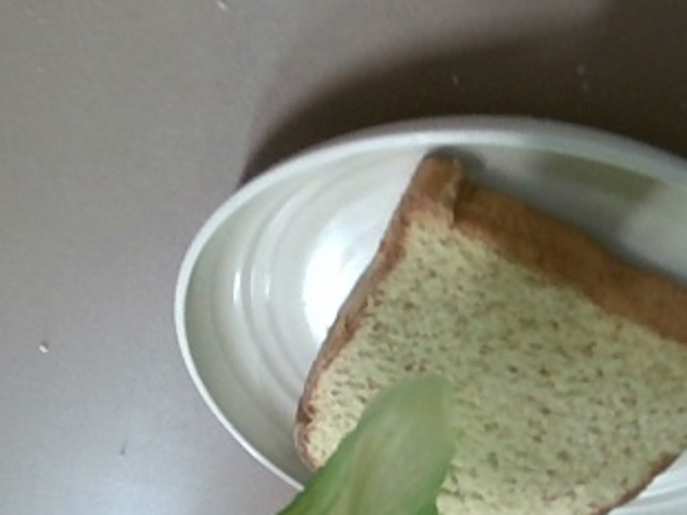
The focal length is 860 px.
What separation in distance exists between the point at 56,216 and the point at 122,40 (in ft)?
0.26

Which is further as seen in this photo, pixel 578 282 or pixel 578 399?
pixel 578 399

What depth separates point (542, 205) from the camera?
0.21m

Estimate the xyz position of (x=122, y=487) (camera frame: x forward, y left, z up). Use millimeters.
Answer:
(416, 108, -113)

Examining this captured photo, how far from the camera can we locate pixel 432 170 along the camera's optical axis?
20.2cm

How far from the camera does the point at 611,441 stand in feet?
0.80

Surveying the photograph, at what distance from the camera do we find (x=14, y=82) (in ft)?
0.80

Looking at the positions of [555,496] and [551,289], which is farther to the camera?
[555,496]

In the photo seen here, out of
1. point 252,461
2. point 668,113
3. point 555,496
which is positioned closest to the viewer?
point 668,113

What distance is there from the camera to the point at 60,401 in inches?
14.58

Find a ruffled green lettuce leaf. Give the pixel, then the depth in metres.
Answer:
(368,502), 0.150 metres

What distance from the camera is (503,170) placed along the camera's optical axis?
201 mm

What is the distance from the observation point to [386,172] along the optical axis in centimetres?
21.3

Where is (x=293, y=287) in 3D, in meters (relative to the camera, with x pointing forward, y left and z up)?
(0.256, 0.014, -0.009)

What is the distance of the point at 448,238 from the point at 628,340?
0.06 m

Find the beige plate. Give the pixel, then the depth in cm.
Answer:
[247,293], 25.7 cm

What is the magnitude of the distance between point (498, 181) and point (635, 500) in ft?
0.47

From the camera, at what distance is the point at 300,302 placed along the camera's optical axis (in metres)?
0.26

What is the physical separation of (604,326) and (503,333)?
1.04 inches
